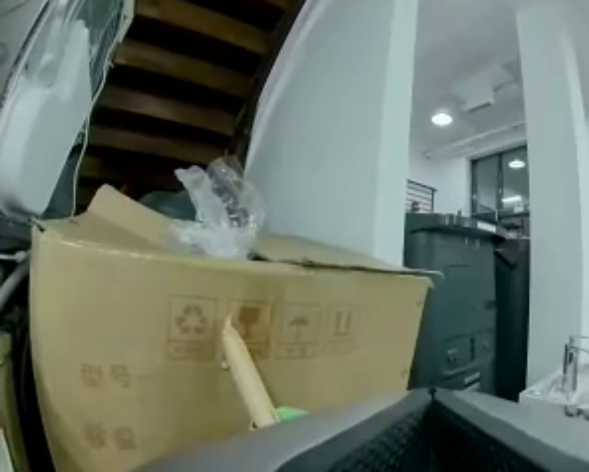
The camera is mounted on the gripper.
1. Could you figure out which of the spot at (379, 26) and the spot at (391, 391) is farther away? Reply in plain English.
I'd go with the spot at (379, 26).
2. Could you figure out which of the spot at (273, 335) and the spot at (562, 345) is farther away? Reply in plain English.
I'd go with the spot at (562, 345).
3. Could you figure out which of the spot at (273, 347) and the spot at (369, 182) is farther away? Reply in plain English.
I'd go with the spot at (369, 182).
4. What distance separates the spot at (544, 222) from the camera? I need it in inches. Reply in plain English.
It's 37.2 inches away.
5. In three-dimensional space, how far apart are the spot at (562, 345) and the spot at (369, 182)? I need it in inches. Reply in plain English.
~39.8 inches
